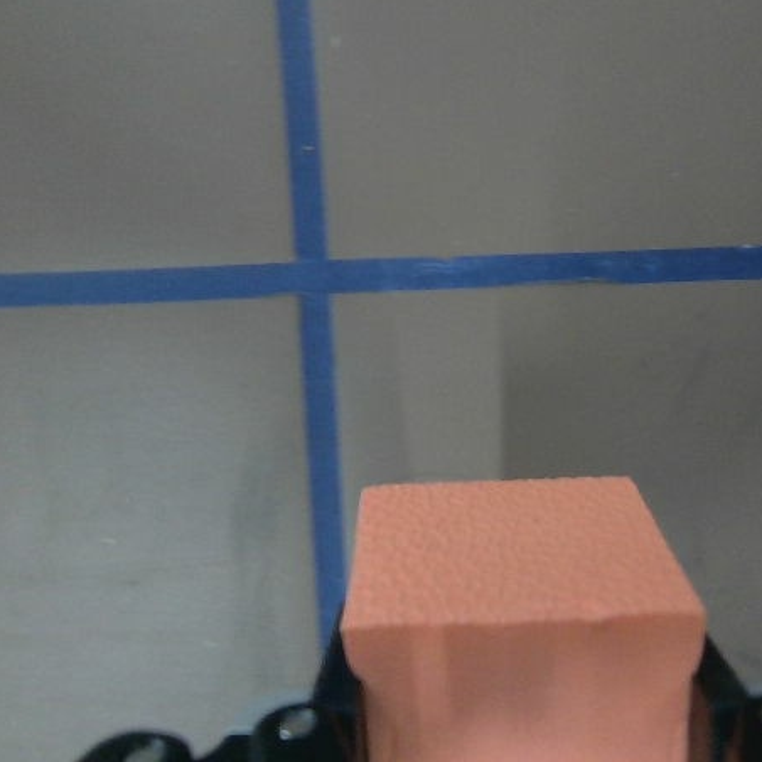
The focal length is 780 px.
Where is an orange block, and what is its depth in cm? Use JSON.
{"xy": [523, 622], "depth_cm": 12.9}
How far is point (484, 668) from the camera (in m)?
0.13
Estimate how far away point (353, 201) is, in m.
0.25
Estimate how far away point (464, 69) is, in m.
0.24
